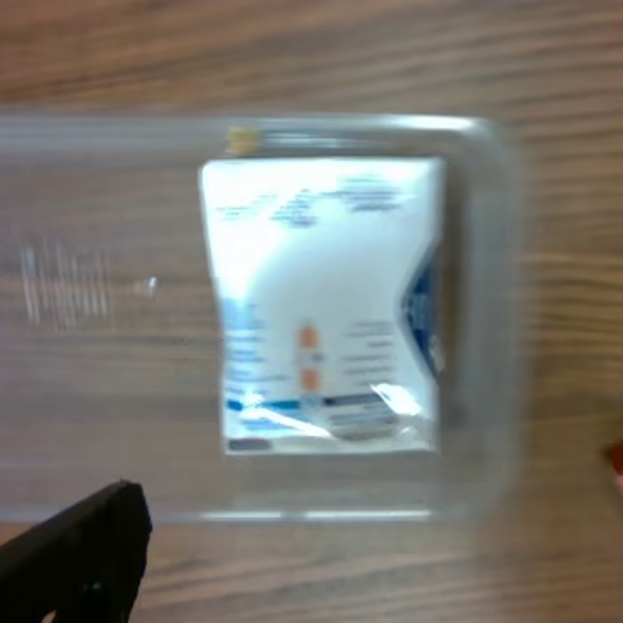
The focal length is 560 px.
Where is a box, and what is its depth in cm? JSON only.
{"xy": [327, 303], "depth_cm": 20.4}
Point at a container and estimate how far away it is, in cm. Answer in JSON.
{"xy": [44, 296], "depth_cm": 27.9}
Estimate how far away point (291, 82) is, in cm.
26.0
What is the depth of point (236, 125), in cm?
26.4
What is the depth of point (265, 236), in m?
0.198
